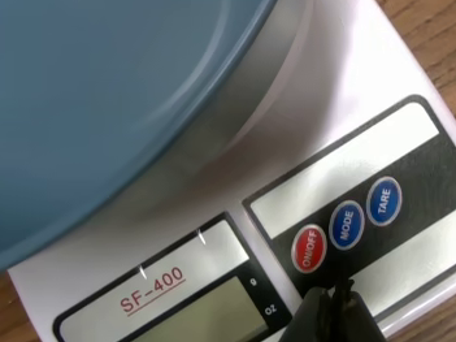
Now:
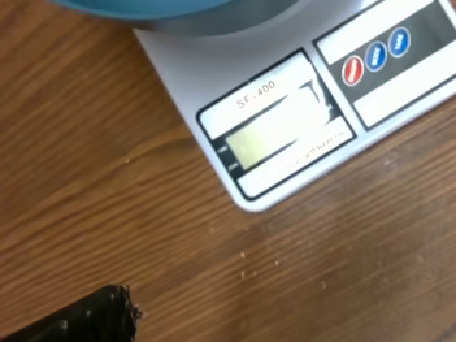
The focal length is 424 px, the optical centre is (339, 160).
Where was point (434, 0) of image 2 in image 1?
[439, 132]
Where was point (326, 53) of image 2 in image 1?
[266, 221]
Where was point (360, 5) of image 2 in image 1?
[320, 143]
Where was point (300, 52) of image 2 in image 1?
[223, 220]
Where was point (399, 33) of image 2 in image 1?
[384, 187]
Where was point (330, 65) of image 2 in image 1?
[272, 240]
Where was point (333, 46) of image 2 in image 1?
[277, 209]
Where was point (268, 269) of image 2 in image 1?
out of view
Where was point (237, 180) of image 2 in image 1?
out of view
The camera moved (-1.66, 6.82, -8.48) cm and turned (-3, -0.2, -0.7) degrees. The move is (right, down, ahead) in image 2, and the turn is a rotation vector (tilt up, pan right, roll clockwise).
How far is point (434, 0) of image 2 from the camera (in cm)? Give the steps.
In image 1: (439, 132)
Lens distortion: small
With the camera's turn undone = (439, 132) rotated by (3, 0.2, 0.7) degrees = (442, 111)
Parallax in y = 111 - 0 = 111 px
Pixels from centre = 111 - 160 = -49 px
Depth = (focal length * move down - pixels from centre * move ahead) / parallax = (424 * 6.82 - (-49) * (-8.48)) / 111 = (2891.68 - 415.52) / 111 = 2476.16 / 111 = 22.3 cm
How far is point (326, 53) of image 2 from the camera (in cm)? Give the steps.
In image 1: (266, 221)
Lens distortion: small
With the camera's turn undone = (266, 221) rotated by (3, 0.2, 0.7) degrees = (267, 198)
Parallax in y = 198 - 53 = 145 px
Pixels from centre = 198 - 160 = 38 px
Depth = (focal length * move down - pixels from centre * move ahead) / parallax = (424 * 6.82 - 38 * (-8.48)) / 145 = (2891.68 - (-322.24)) / 145 = 3213.92 / 145 = 22.2 cm
